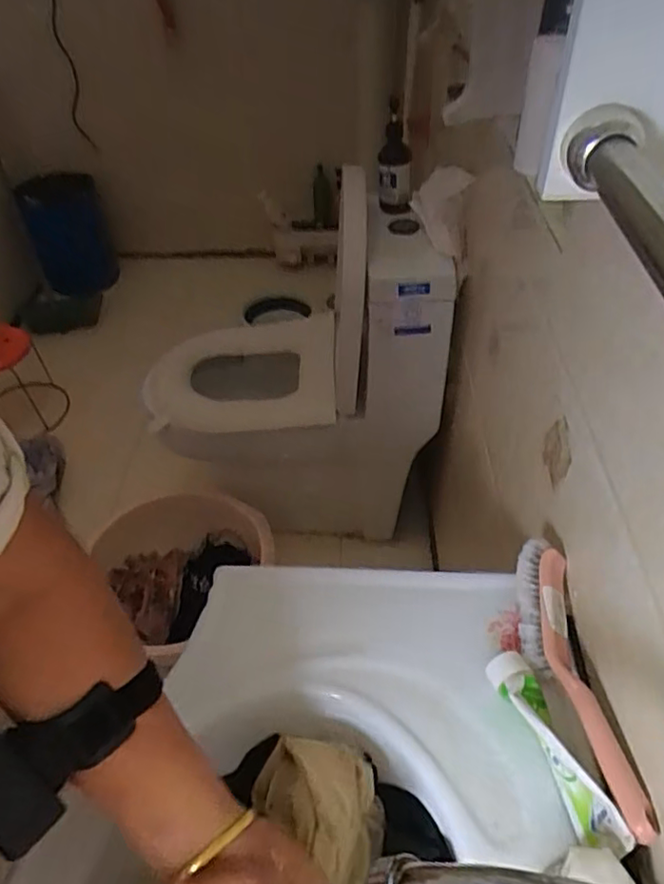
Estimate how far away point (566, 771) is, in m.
0.432
